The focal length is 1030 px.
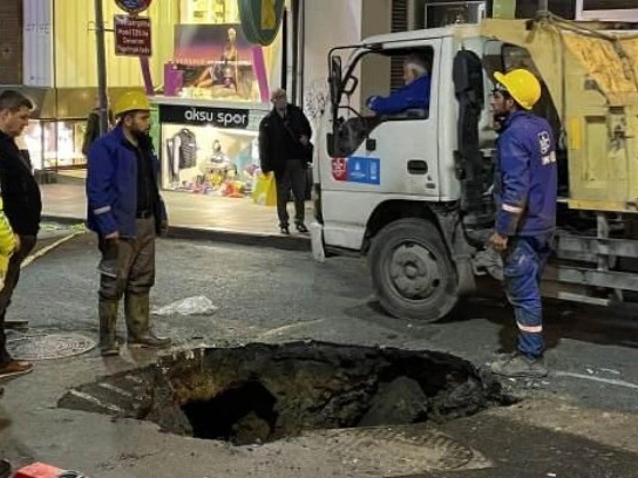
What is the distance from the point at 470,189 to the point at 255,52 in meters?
9.76

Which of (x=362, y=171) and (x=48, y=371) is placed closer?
(x=48, y=371)

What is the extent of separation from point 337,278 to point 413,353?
3128 millimetres

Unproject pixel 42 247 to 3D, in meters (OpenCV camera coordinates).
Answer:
(-3.40, 0.11, 12.59)

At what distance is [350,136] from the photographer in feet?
29.0

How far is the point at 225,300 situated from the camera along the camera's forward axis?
9.38 m

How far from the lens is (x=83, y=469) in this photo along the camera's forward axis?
5213 mm

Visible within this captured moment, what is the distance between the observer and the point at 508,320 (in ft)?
28.3

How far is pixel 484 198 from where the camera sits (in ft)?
26.7

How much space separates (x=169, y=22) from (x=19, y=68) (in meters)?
3.61

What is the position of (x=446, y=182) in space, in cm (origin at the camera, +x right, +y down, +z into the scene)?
(100, -45, 811)

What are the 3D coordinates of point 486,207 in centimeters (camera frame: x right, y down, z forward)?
(132, -25, 817)

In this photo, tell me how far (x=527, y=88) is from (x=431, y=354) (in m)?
2.01

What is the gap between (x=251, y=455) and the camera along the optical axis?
5444 millimetres

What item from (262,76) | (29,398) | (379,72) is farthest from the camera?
(262,76)

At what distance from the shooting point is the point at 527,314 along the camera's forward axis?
6.94 meters

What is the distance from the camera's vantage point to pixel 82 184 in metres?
19.7

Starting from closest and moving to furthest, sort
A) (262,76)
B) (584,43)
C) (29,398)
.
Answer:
(29,398) → (584,43) → (262,76)

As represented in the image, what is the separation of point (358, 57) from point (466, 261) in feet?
6.70

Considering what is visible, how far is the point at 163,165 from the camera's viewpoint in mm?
18530

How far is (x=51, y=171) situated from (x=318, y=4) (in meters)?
7.25

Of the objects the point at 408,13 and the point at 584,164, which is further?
the point at 408,13

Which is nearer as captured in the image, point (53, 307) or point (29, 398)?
point (29, 398)
